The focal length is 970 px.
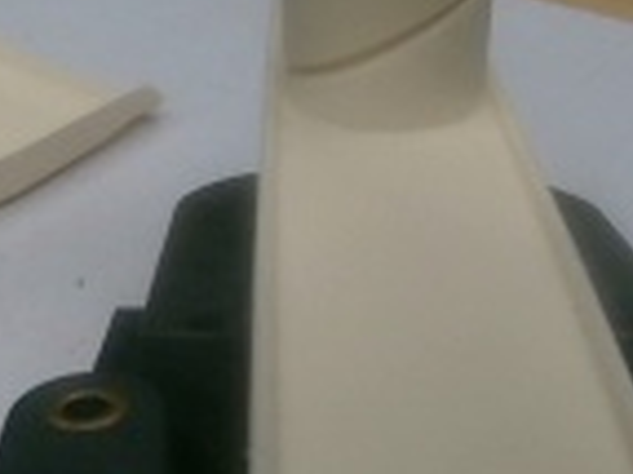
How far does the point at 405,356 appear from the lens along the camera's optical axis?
8.0cm

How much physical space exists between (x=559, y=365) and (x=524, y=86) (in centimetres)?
33.3

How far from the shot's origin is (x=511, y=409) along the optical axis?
2.98 inches

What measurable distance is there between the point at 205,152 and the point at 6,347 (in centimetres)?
11.4

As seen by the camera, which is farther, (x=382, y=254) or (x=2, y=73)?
(x=2, y=73)

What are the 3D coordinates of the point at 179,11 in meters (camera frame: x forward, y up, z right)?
(0.457, 0.108, -0.065)

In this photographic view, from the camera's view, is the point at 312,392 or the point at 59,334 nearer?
the point at 312,392

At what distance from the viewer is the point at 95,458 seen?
67 mm

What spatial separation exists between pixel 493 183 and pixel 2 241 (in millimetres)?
252

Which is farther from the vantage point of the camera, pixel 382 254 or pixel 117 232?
pixel 117 232

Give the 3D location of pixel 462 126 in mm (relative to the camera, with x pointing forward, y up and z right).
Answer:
(104, 12, 16)

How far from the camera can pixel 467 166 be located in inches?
3.83

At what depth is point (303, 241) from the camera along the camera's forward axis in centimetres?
9.0

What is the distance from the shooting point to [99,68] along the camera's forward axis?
412 mm

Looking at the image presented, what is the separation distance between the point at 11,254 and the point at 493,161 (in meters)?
0.243

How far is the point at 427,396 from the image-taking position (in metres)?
0.077

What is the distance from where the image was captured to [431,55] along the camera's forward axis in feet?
0.326

